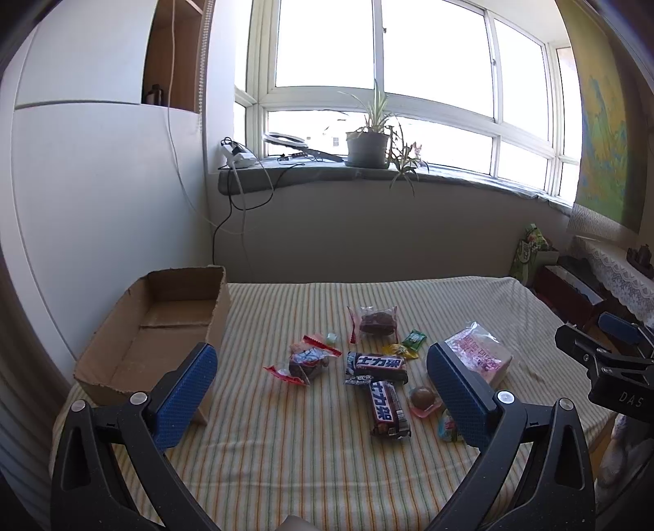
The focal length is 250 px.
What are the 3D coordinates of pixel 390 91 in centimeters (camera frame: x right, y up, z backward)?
(40.9, 109.0, -119.6)

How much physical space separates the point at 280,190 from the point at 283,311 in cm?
43.8

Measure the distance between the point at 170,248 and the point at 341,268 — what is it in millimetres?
516

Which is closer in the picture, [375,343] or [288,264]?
[375,343]

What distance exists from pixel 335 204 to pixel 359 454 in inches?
25.79

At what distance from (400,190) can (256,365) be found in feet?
2.115

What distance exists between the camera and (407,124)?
1288 millimetres

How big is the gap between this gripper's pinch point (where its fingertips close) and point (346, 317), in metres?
0.260

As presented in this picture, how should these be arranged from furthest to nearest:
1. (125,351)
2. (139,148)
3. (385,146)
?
(385,146), (139,148), (125,351)

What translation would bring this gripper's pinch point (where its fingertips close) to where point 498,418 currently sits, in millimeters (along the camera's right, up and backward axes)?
(54, -10, 78)

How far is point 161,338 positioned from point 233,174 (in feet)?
1.755

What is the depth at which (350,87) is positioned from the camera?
1167mm

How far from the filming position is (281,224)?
743 mm

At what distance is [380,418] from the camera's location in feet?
0.687

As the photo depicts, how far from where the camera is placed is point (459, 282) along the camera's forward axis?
1.538ft

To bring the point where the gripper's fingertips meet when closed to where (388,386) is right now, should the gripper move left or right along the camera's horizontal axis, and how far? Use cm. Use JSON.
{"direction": "right", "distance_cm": 7.1}

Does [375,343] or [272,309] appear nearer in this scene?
[375,343]

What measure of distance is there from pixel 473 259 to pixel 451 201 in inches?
9.86

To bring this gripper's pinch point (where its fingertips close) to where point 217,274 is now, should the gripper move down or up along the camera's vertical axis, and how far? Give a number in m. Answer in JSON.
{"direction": "up", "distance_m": 0.031}

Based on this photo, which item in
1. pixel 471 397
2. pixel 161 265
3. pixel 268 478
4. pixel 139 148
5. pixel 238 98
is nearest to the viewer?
pixel 471 397

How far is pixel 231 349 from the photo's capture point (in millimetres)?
315

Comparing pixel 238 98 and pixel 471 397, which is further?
pixel 238 98

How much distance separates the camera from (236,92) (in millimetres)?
859

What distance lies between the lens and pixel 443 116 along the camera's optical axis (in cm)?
122.7

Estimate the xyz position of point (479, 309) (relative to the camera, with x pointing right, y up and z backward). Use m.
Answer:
(0.284, -0.068, -0.390)

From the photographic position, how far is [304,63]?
1105mm

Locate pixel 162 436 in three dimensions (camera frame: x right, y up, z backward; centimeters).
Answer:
(-5.0, -5.1, -5.4)
